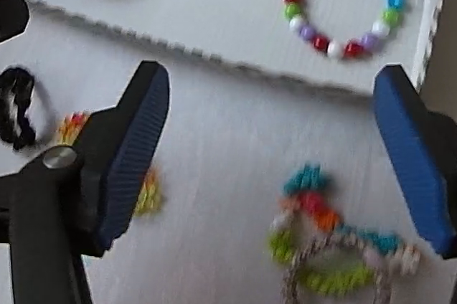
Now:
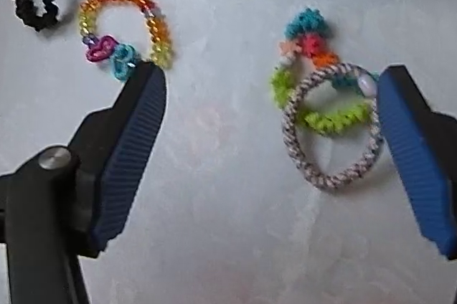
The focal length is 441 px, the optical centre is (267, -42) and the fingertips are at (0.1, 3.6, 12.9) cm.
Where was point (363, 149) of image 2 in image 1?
out of view
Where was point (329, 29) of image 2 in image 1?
[332, 186]
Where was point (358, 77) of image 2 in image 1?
[363, 246]
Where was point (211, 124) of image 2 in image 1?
[206, 274]
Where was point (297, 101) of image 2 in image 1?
[297, 267]
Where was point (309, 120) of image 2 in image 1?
[311, 283]
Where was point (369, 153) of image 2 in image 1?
out of view
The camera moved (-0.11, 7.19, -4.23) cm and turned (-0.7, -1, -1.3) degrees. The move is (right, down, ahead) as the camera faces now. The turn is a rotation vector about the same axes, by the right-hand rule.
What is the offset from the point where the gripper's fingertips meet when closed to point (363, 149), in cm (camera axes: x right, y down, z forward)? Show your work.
Same point in image 1: out of view, so can't triangulate
Depth by eye ≈ 20.3 cm
Right of the camera ≈ 4.8 cm
Down from the camera ≈ 9.6 cm
From the fingertips = (right, down, depth) − fingertips = (4.8, 9.6, 20.3) − (0.1, 3.6, 12.9) = (4.7, 6.0, 7.4) cm
Between the fingers? no
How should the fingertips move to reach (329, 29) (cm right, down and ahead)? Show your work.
Same point in image 1: (332, 186)
Lens distortion: too large to triangulate
Depth by eye ≈ 24.5 cm
Right of the camera = (x − centre x) × depth ÷ focal length = (329 − 267) × 24.5 ÷ 441 = 3.4 cm
Down from the camera = (y − centre y) × depth ÷ focal length = (29 − (-42)) × 24.5 ÷ 441 = 3.9 cm
From the fingertips = (right, down, depth) − fingertips = (3.4, 3.9, 24.5) − (0.1, 3.6, 12.9) = (3.3, 0.3, 11.6) cm
Between the fingers? no
